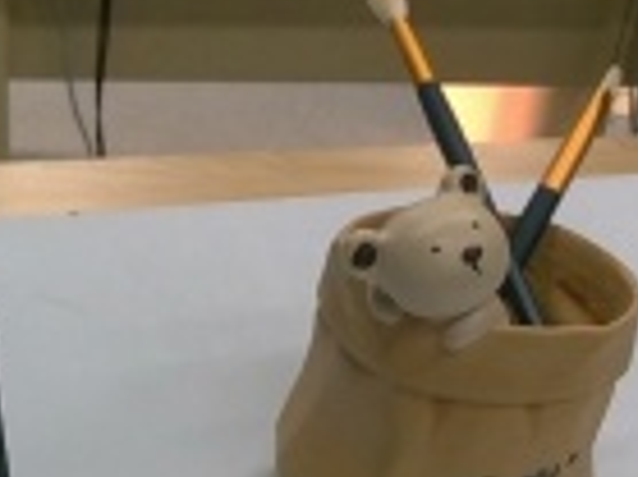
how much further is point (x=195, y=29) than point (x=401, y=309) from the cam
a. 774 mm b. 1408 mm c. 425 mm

b

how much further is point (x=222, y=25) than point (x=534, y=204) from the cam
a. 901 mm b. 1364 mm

b

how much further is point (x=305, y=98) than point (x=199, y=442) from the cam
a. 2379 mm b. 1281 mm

a

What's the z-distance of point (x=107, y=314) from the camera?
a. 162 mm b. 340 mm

b

